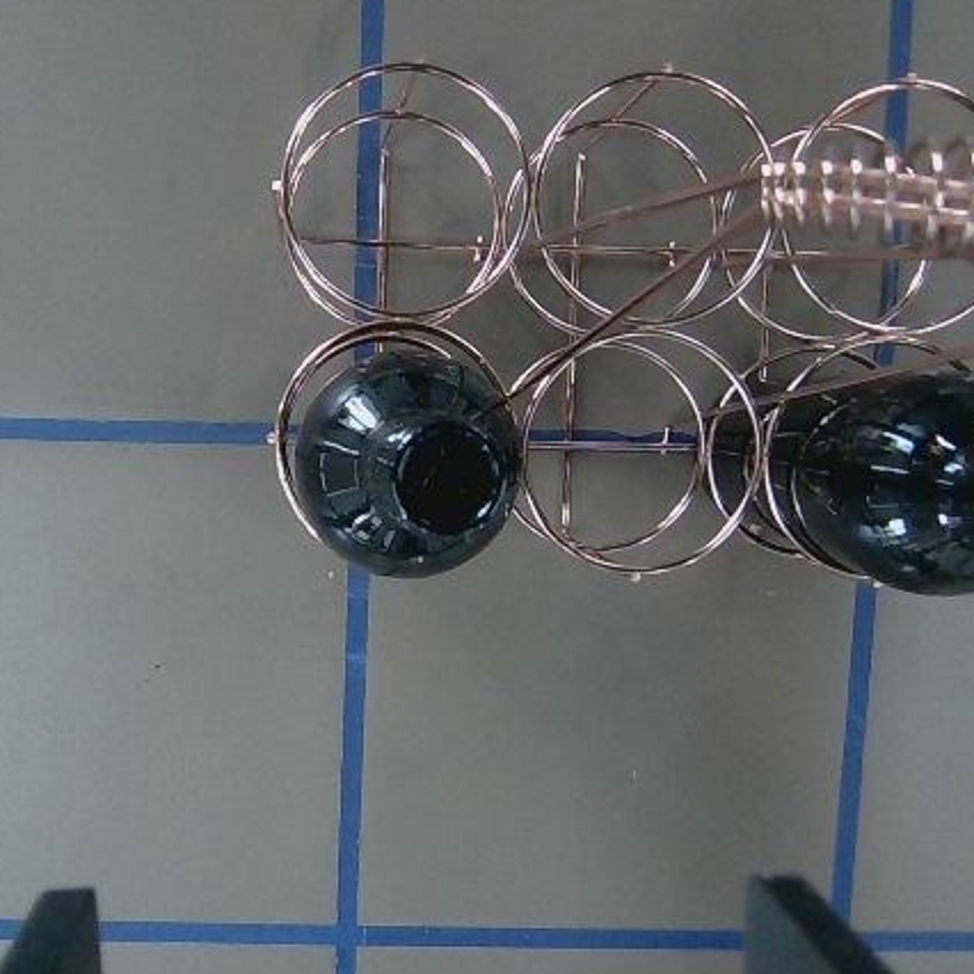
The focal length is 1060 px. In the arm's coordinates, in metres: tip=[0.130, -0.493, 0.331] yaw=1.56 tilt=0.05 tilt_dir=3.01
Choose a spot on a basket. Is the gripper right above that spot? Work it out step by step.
Basket: at (629, 195)
Where the gripper would land: (361, 611)
Error right in the image ≈ 0.125 m
Error up in the image ≈ 0.187 m
Image right, in the arm's axes = (cos(yaw), sin(yaw)) = (cos(1.56), sin(1.56)) = (0.011, 1.000)
Image up, in the arm's axes = (-sin(yaw), cos(yaw)) = (-1.000, 0.011)
Move = error right × image right + error up × image up = 0.125 × (0.011, 1.000) + 0.187 × (-1.000, 0.011) = (-0.186, 0.127) m
Target = tip + move = (0.130, -0.493) + (-0.186, 0.127) = (-0.056, -0.366) m
Length of the move = √((-0.186)² + 0.127²) = 0.225 m
Lined up (within 0.02 m)? 0.225 ≥ 0.02, so no
